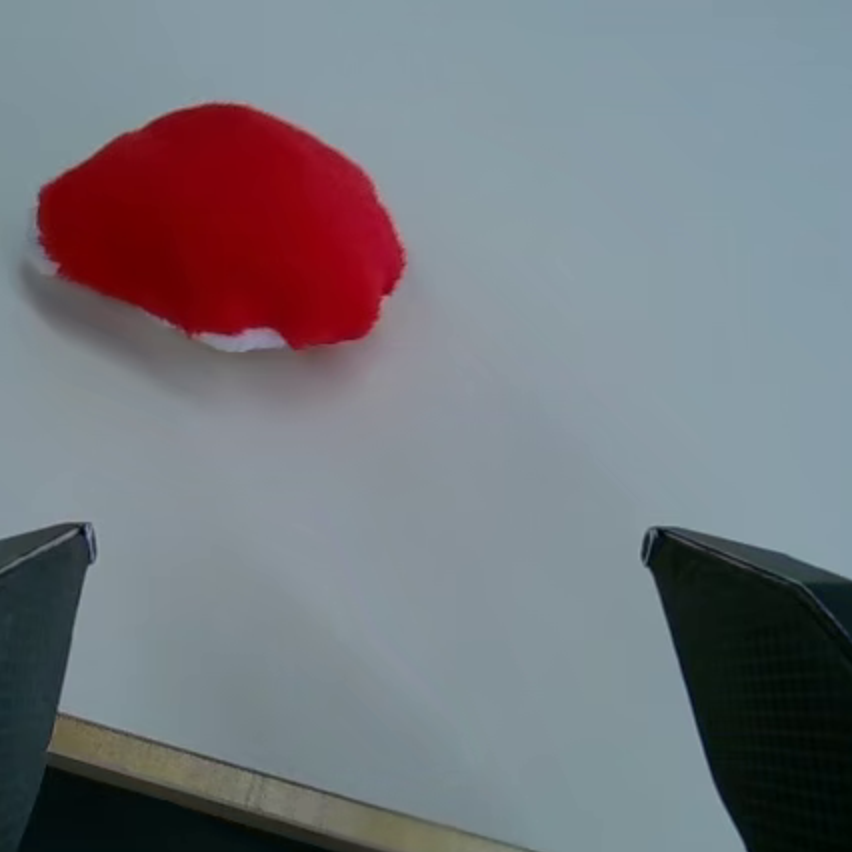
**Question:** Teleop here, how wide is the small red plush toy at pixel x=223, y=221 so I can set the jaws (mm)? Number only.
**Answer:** 58

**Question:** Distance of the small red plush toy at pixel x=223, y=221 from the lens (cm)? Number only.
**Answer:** 18.5

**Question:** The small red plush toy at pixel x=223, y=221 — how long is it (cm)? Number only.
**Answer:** 8.1

